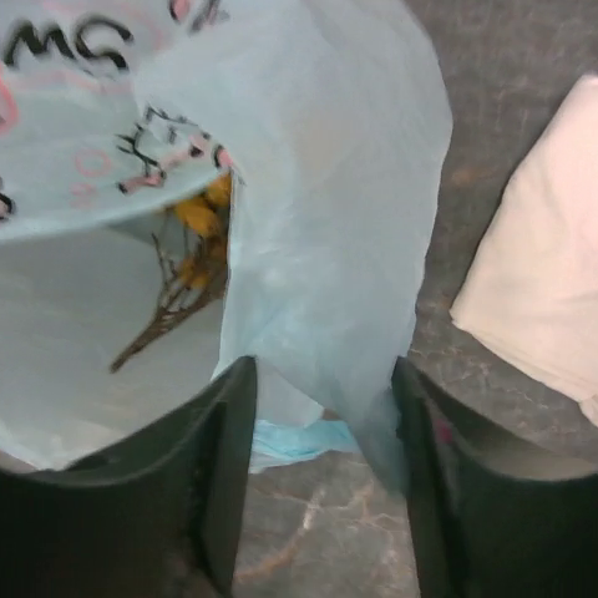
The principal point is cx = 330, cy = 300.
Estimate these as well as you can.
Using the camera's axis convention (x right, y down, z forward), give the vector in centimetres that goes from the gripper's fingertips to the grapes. (-10.6, -4.4, 22.5)
